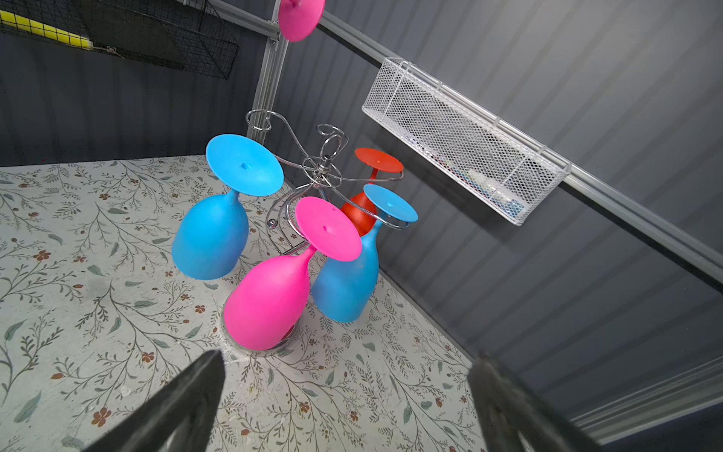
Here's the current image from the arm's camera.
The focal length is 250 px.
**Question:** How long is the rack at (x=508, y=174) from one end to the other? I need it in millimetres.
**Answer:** 380 mm.

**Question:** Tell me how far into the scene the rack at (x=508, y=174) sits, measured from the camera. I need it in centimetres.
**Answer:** 45.8 cm.

